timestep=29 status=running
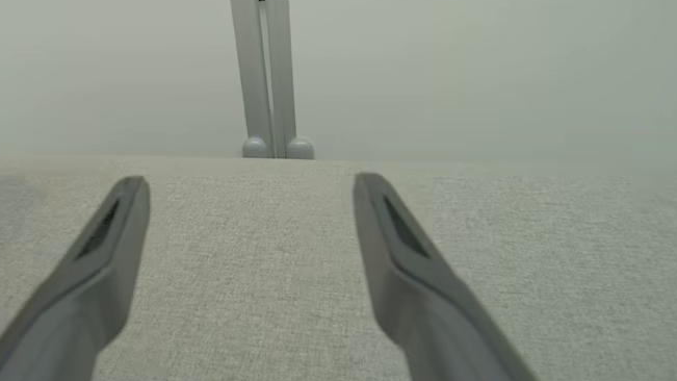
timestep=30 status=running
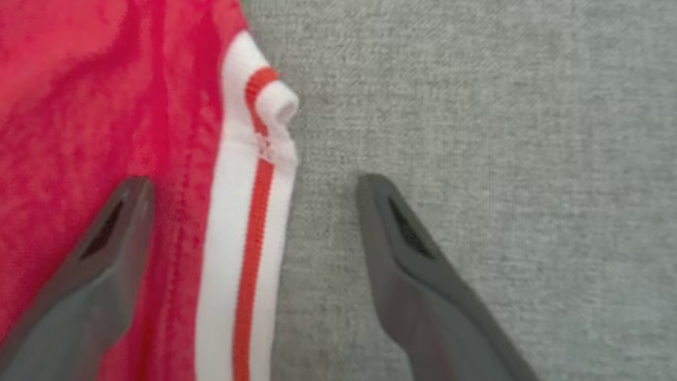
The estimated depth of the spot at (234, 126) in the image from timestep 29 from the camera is 76 cm.
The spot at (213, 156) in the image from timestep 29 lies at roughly 79 cm from the camera.
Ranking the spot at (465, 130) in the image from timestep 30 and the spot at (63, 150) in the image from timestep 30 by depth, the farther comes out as the spot at (465, 130) in the image from timestep 30.
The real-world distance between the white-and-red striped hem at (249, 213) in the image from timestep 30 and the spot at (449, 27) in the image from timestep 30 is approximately 6 cm.
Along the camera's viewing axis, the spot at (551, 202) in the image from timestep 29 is 39 cm out.
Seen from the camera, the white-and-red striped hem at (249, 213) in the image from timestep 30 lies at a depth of 10 cm.
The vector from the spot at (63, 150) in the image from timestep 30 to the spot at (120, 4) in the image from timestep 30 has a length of 3 cm.
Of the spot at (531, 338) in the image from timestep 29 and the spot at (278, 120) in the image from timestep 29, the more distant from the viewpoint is the spot at (278, 120) in the image from timestep 29.
